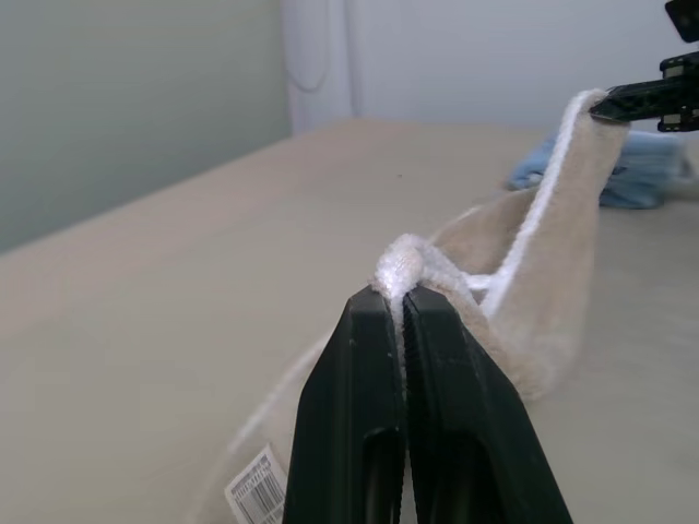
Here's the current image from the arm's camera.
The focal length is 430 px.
[request] How far does the surface at x=345, y=50 lie from the point of view of this shot?
A: 59.6 centimeters
B: 35.2 centimeters
C: 100.7 centimeters
D: 170.3 centimeters
[reply] C
[request] how far away is the surface at x=663, y=117 from the camera in this shot
A: 31.6 centimeters
B: 7.4 centimeters
C: 15.2 centimeters
D: 3.5 centimeters
[reply] A
[request] What's the extra depth of the surface at x=436, y=289 beyond the surface at x=317, y=397?
A: 2.8 centimeters
B: 4.6 centimeters
[reply] B
